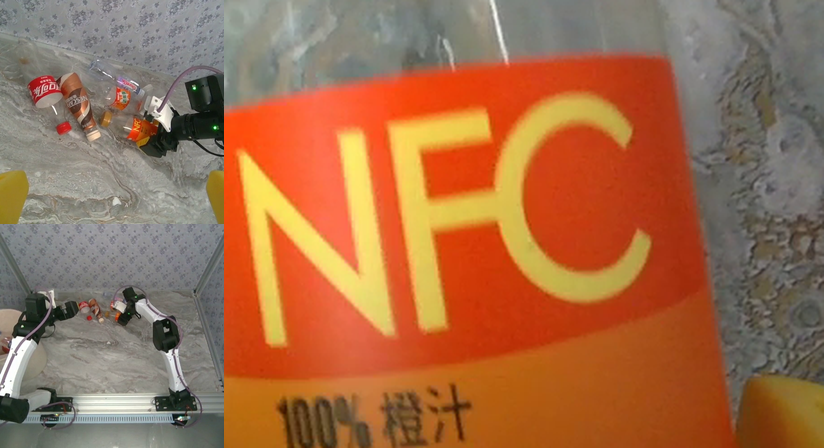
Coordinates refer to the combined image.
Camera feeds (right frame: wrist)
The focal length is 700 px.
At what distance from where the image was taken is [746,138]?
0.395 ft

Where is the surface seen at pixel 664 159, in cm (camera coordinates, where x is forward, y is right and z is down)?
(6.2, 1.2, -0.6)

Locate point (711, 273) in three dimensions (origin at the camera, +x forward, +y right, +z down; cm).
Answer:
(12.4, 3.2, 0.8)

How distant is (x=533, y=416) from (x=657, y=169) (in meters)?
0.02

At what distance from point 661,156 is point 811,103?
0.234 feet

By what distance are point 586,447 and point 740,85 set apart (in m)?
0.08

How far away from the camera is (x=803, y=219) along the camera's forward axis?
0.407 ft

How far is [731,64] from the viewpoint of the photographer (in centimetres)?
11.8

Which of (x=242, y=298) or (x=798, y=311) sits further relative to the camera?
(x=798, y=311)

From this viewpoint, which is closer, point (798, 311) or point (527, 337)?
point (527, 337)

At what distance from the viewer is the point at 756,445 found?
9.3 cm

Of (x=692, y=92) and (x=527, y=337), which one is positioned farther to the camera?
(x=692, y=92)

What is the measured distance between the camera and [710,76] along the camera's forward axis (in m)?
0.12

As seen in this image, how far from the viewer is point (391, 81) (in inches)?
2.04

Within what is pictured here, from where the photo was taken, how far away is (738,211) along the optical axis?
0.402 feet

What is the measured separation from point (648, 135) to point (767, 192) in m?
0.07

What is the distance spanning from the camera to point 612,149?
0.189ft
